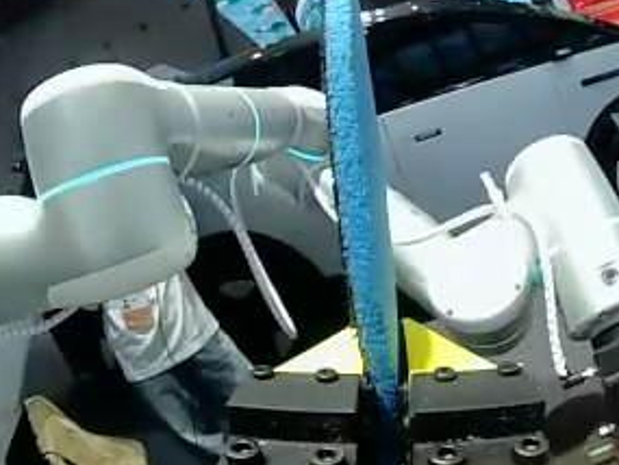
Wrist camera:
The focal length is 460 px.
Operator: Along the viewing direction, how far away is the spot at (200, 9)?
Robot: approx. 627.1cm
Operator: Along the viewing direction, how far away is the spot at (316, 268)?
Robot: approx. 271.6cm
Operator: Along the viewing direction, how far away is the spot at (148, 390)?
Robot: approx. 142.8cm
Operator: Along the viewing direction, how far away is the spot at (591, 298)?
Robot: approx. 32.1cm
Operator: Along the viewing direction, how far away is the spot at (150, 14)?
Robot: approx. 606.7cm
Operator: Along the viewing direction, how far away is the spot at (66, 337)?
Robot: approx. 328.2cm
